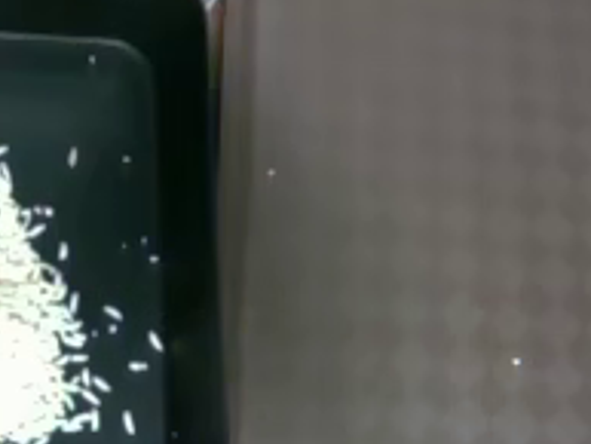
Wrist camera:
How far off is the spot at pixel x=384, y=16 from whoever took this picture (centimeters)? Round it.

37

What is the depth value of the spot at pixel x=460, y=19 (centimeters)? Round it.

38

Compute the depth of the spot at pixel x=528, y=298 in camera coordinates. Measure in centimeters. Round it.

35

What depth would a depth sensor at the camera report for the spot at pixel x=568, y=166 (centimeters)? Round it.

37

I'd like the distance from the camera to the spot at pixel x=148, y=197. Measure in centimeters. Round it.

32

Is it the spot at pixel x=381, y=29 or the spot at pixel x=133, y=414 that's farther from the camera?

spot at pixel x=381, y=29

